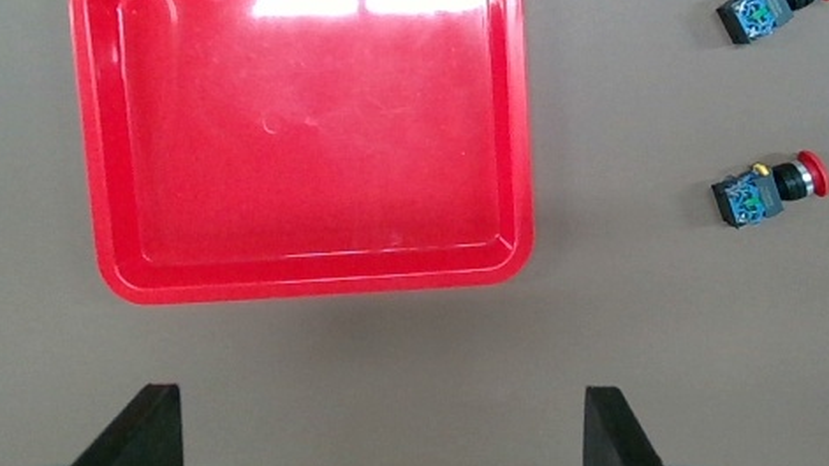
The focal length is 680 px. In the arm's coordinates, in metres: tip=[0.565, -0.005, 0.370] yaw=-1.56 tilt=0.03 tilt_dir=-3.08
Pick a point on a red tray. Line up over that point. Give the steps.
Red tray: at (307, 109)
Where the gripper would land: (414, 163)
Error right in the picture ≈ -0.084 m
Error up in the picture ≈ 0.045 m
Picture right, in the arm's axes = (cos(yaw), sin(yaw)) = (cos(-1.56), sin(-1.56)) = (0.011, -1.000)
Picture up, in the arm's axes = (-sin(yaw), cos(yaw)) = (1.000, 0.011)
Move = error right × picture right + error up × picture up = -0.084 × (0.011, -1.000) + 0.045 × (1.000, 0.011) = (0.044, 0.084) m
Target = tip + move = (0.565, -0.005) + (0.044, 0.084) = (0.609, 0.079) m
Length of the move = √(0.044² + 0.084²) = 0.095 m
Lined up already (within 0.02 m)? 0.095 ≥ 0.02, so no
